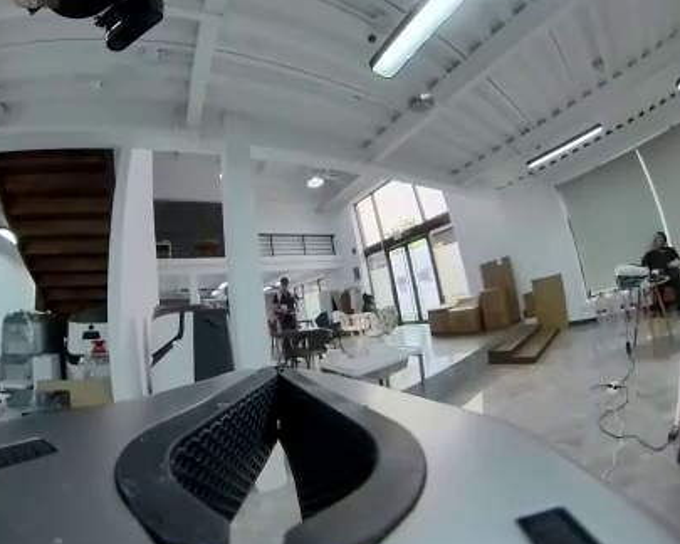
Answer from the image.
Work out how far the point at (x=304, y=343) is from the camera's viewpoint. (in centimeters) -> Somewhere near 324.7 centimeters.
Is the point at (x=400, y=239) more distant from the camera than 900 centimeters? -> no
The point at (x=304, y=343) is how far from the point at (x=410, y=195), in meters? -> Estimated: 4.157 meters.
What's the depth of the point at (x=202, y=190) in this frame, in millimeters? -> Roughly 4882 millimeters from the viewpoint.
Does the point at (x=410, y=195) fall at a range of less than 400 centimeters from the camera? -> no
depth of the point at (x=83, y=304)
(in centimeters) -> The depth is 217.6 centimeters.
